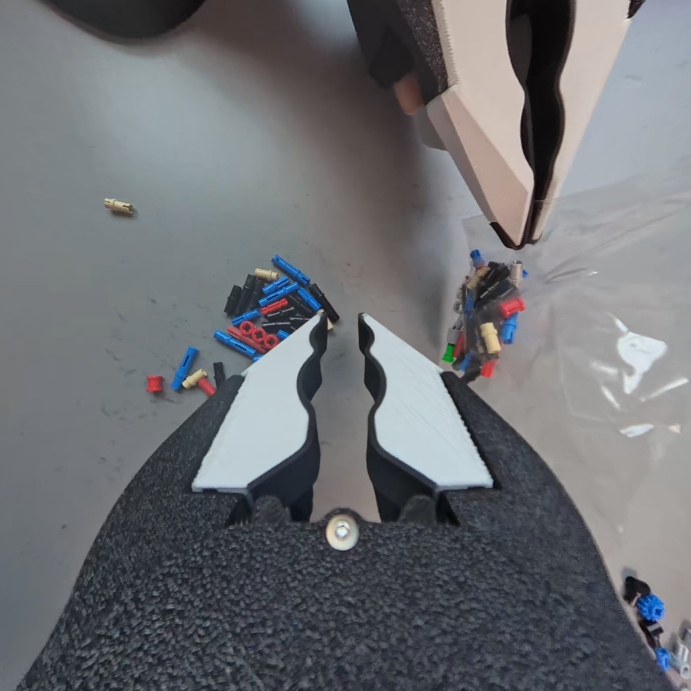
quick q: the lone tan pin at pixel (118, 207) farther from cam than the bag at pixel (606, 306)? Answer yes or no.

No.

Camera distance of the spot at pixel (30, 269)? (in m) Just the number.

0.15

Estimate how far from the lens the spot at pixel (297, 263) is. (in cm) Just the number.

17

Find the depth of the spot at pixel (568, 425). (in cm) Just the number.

18

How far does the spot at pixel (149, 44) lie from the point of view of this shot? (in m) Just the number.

0.16

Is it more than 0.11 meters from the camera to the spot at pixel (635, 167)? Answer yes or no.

Yes.

